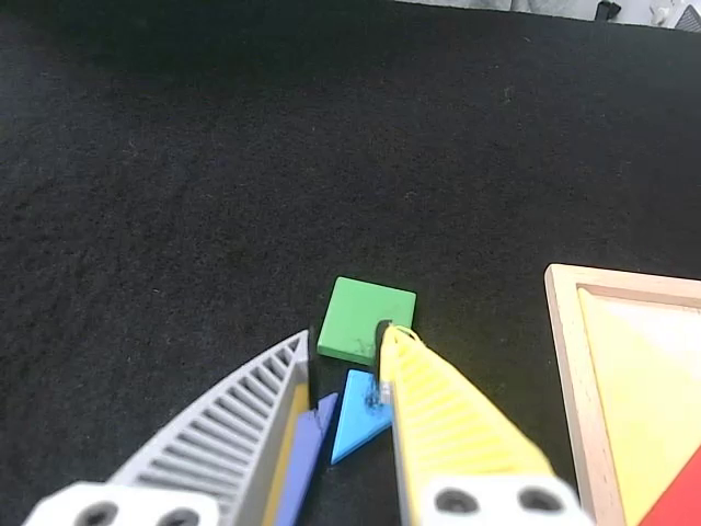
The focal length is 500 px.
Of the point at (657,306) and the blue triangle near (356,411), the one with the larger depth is the point at (657,306).
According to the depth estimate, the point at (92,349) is 8 inches from the camera.
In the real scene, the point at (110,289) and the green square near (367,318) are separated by 4 inches, point to point.
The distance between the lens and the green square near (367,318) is 8 inches.
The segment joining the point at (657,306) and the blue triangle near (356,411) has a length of 6 inches.
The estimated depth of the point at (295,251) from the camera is 9 inches.
